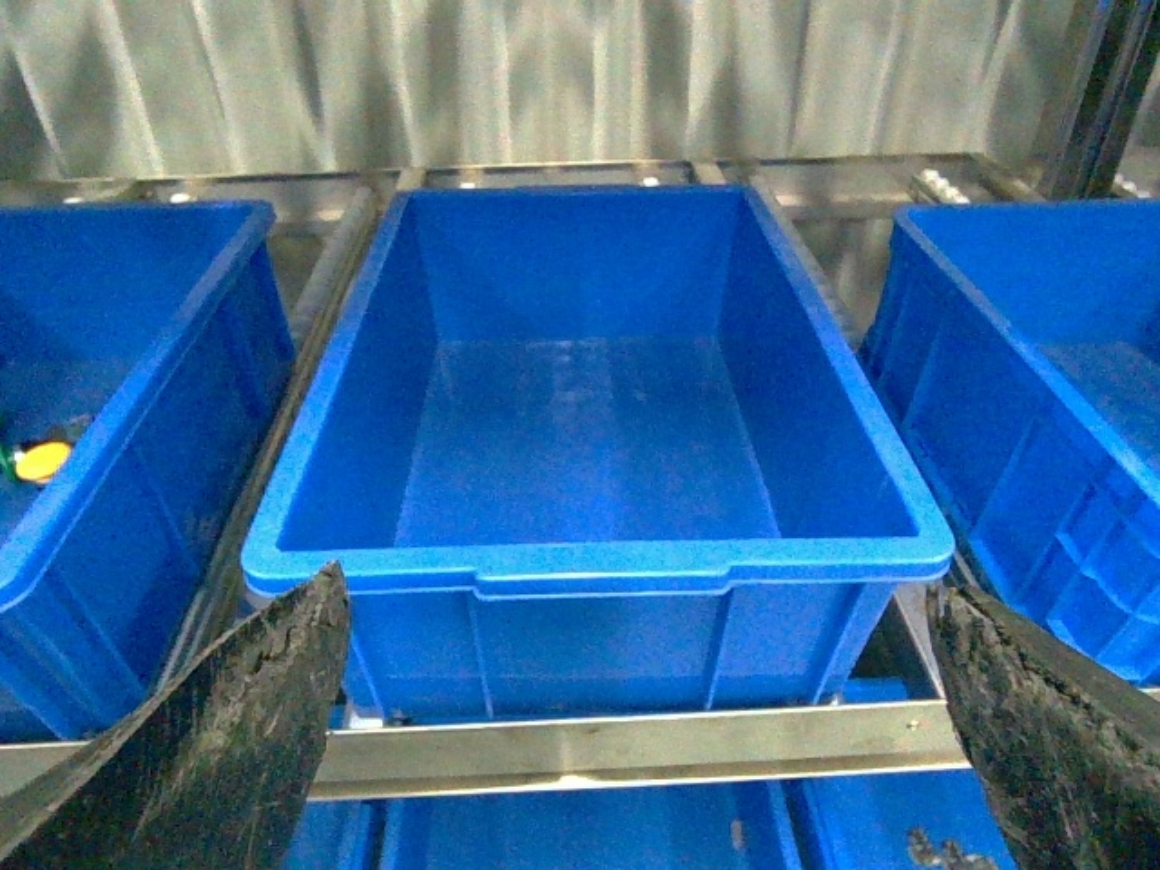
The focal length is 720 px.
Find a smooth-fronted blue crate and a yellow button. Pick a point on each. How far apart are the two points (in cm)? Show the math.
Smooth-fronted blue crate: at (599, 463), depth ≈ 66.0 cm
Yellow button: at (29, 470), depth ≈ 62.1 cm
Gap across the image ≈ 49.6 cm
Depth gap = 66.0 − 62.1 = 3.9 cm
Total distance = √(gap across the image² + depth gap²) = √(49.6² + 3.9²) = 49.8 cm
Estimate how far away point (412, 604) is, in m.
0.365
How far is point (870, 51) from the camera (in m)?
1.163
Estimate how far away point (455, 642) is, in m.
0.390
